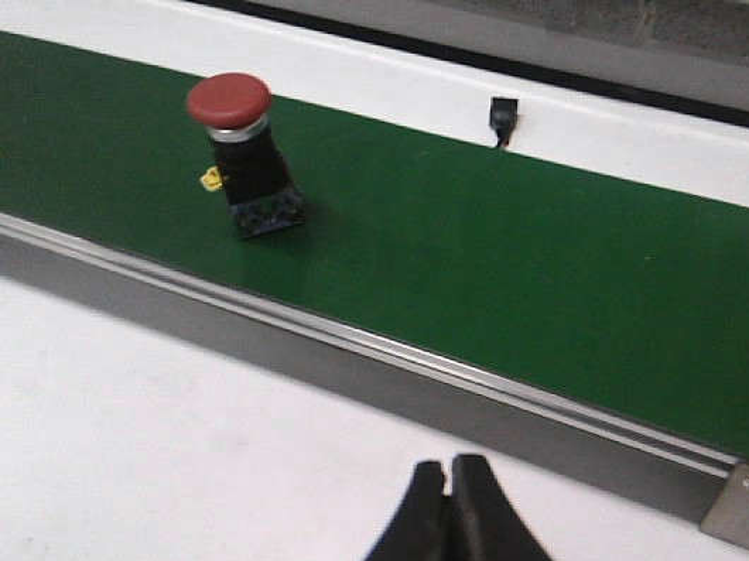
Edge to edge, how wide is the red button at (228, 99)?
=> 1.4 inches
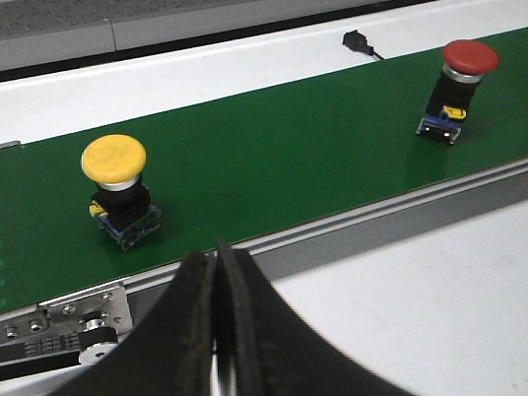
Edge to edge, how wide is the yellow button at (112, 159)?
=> 1.4 inches
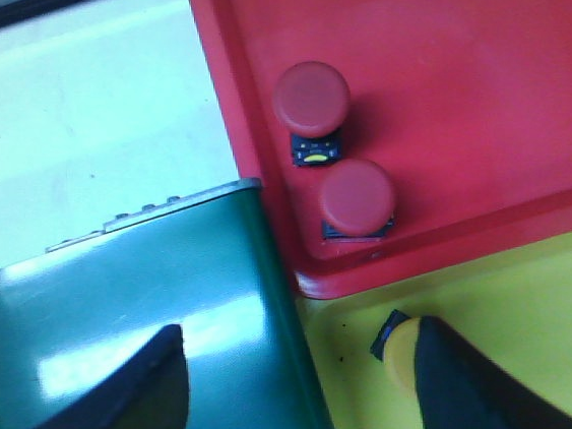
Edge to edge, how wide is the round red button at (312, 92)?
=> 1.4 inches
